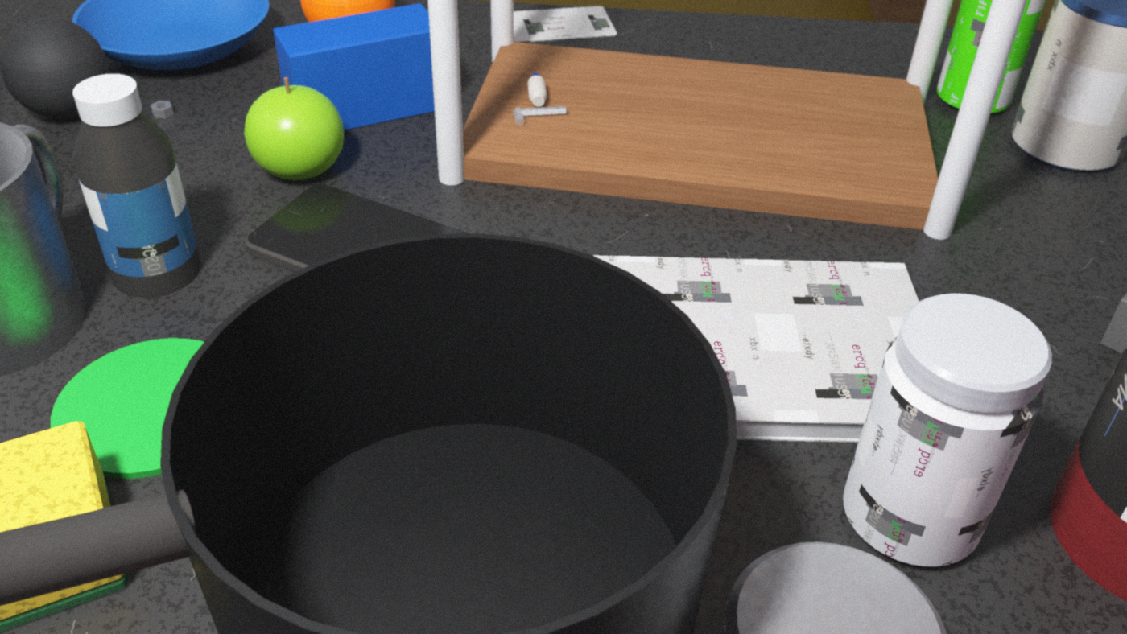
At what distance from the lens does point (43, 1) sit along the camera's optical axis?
87.6 centimetres

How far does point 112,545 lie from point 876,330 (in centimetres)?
39.3

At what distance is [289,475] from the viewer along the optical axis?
474 millimetres

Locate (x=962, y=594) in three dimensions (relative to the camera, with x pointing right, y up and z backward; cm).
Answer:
(17.2, -11.9, -45.6)

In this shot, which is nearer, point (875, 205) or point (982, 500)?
point (982, 500)

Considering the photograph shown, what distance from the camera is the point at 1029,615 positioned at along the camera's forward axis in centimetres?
44.9

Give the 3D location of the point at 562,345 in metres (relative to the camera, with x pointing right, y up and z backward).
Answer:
(-0.001, -0.013, -0.476)

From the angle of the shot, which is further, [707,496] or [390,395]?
[390,395]

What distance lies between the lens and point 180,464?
0.369 m

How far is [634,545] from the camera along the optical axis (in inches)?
18.38

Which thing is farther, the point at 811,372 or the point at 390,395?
the point at 811,372

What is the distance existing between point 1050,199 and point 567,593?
44.2 cm

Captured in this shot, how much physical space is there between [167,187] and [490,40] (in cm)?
35.3

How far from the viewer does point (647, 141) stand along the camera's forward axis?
701mm

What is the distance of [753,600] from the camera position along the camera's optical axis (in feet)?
1.345

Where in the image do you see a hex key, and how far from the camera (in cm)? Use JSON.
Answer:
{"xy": [537, 113], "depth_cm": 71.8}

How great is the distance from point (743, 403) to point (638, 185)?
0.659 feet

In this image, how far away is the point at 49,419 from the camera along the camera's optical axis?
0.520 metres
